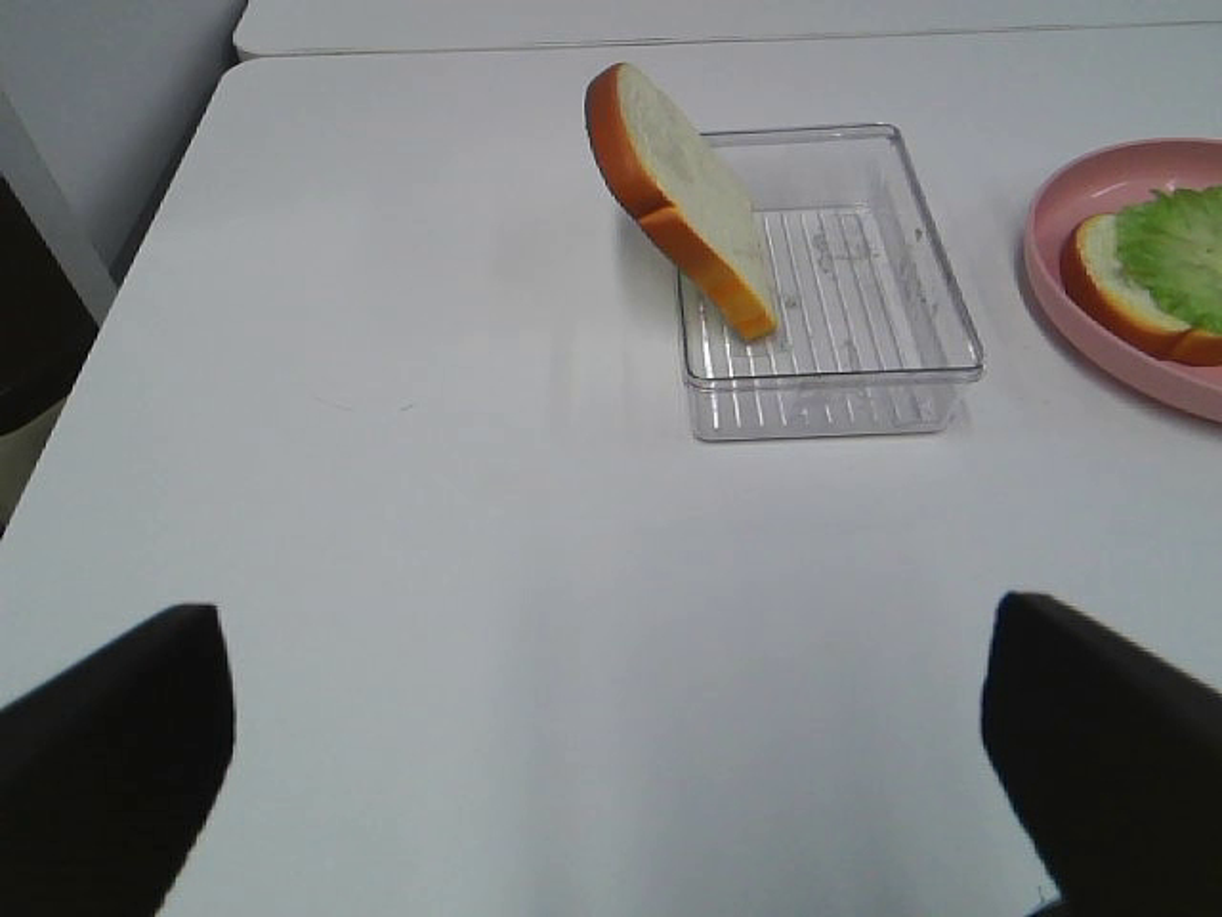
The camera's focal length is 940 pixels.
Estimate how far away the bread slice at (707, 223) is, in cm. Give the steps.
True span: about 14.0 cm
Edge pixels: (591, 86), (772, 300)
Apparent span = sqrt((772 - 591)^2 + (300 - 86)^2) = 280 px
Distance from the camera = focal length * true span / apparent span = 940 * 14.0 / 280 = 47.0 cm
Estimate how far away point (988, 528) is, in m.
0.419
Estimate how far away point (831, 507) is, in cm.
42.8
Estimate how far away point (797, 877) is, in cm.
32.7
